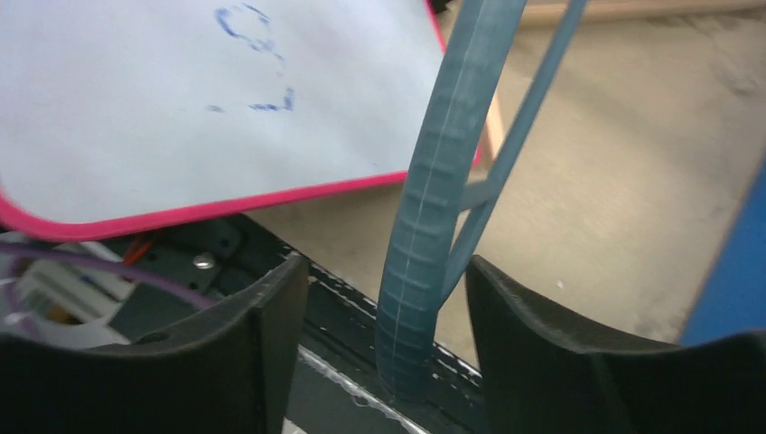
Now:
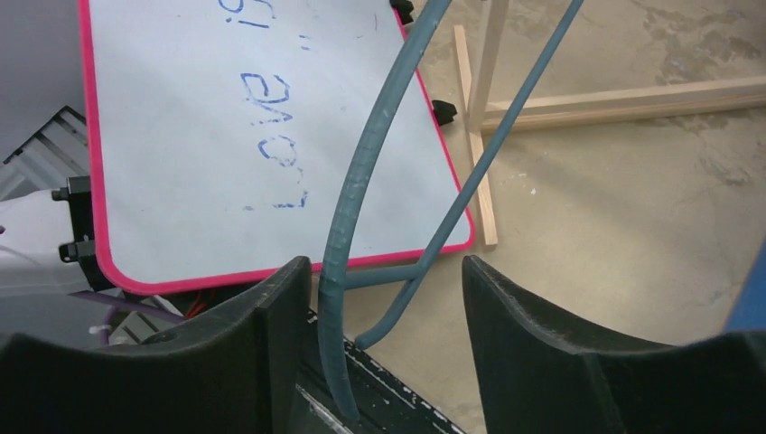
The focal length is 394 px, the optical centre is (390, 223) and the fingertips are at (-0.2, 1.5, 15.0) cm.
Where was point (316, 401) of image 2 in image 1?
[307, 350]
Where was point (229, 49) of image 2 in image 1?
out of view
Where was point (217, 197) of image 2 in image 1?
[165, 90]
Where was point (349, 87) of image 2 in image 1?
out of view
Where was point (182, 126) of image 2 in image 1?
out of view
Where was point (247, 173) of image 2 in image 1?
[206, 55]
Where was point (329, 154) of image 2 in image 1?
[314, 37]
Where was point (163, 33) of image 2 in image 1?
out of view
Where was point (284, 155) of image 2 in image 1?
[254, 33]
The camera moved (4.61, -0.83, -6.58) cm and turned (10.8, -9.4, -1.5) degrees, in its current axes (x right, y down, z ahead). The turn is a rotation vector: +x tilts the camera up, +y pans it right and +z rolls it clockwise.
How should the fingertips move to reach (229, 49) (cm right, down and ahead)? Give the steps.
Match in image 1: out of view, so can't triangulate
Estimated depth ≈ 30.1 cm
Right of the camera ≈ -12.4 cm
Down from the camera ≈ -13.5 cm
Offset = (right, down, depth) - fingertips = (-12.4, -13.5, 30.1) - (-0.2, 1.5, 15.0) = (-12.2, -15.0, 15.1) cm
Between the fingers? no
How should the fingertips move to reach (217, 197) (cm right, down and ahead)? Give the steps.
Match in image 1: (165, 90)
Lens distortion: small
With the camera's turn undone = (165, 90) rotated by (-10.8, 9.4, 1.5) degrees = (254, 171)
Shift in x = 254 - 217 = 37 px
Pixels from centre = 254 - 390 = -136 px
Depth = (focal length × move right - pixels from centre × move ahead) / shift = (394 × 4.61 - (-136) × (-6.58)) / 37 = (1816.34 - 894.88) / 37 = 921.46 / 37 = 24.9 cm
Right of the camera = (x - centre x) × depth / focal length = (217 - 390) × 24.9 / 394 = -10.9 cm
Down from the camera = (y - centre y) × depth / focal length = (197 - 223) × 24.9 / 394 = -1.6 cm
Offset = (right, down, depth) - fingertips = (-10.9, -1.6, 24.9) - (-0.2, 1.5, 15.0) = (-10.7, -3.1, 9.9) cm
Between the fingers? no
